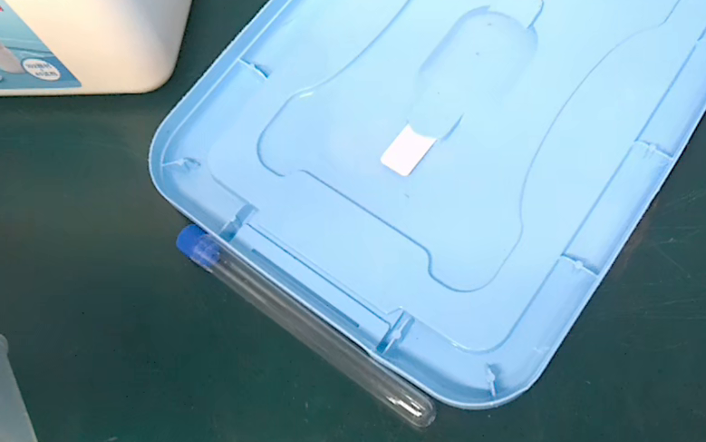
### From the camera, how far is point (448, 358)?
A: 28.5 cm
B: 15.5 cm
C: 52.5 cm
A

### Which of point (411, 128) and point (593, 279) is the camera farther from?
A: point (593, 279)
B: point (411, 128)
B

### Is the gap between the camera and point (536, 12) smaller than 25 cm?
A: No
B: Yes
A

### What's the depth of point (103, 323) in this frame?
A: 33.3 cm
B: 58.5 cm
A

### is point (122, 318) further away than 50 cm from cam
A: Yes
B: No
B

